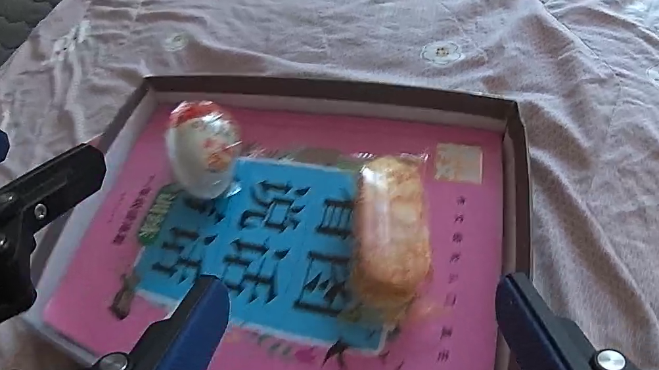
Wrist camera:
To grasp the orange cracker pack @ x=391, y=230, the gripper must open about 1.6 in.
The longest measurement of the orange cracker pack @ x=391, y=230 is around 3.8 in.
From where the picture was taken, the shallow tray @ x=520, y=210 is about 8.6 in away.
